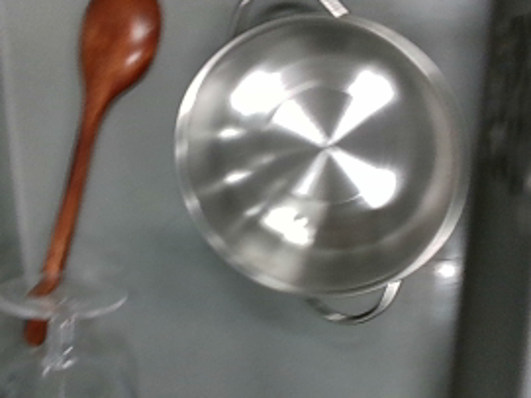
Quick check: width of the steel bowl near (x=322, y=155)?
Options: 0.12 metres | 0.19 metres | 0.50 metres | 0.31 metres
0.12 metres

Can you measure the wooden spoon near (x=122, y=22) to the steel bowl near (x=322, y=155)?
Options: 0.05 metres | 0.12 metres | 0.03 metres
0.12 metres

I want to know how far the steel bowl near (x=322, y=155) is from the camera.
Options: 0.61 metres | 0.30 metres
0.30 metres

